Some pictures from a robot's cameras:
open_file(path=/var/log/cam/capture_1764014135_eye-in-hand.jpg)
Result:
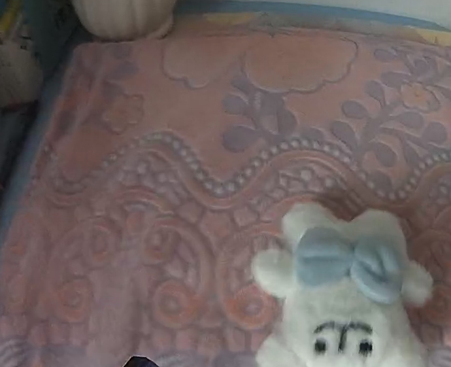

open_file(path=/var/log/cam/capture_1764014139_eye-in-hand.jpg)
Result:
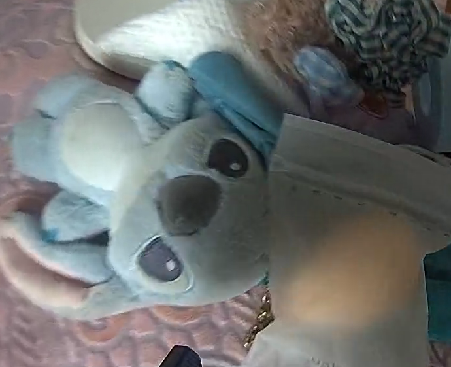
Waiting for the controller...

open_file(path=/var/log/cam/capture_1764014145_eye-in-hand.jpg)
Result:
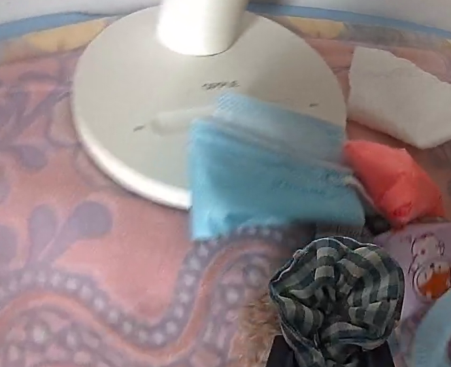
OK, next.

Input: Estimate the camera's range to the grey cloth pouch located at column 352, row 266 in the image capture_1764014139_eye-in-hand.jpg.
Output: 5.2 inches
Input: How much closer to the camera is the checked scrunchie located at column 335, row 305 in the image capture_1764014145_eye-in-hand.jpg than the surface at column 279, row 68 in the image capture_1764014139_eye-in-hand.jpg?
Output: 2.2 inches
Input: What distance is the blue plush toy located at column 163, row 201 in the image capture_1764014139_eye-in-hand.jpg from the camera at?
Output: 5.4 inches
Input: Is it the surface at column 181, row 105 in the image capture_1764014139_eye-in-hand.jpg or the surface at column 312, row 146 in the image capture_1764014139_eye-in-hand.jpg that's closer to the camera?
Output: the surface at column 312, row 146 in the image capture_1764014139_eye-in-hand.jpg
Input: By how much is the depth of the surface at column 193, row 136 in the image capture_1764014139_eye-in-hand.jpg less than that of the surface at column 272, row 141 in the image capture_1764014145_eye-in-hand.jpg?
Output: 1.0 inches
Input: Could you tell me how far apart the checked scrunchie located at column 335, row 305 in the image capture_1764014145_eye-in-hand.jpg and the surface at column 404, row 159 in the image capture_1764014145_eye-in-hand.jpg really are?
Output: 4.7 inches
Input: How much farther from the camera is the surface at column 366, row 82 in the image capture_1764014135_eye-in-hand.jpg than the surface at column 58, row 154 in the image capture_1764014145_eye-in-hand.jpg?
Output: 3.3 inches
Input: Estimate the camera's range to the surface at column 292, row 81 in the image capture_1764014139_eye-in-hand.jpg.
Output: 6.2 inches
